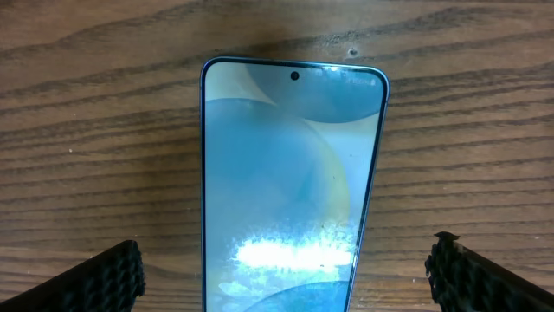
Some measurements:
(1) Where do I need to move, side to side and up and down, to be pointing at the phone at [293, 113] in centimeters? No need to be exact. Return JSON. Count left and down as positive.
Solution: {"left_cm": -1, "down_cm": -4}
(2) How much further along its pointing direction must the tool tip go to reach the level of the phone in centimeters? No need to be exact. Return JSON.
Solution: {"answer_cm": 4}
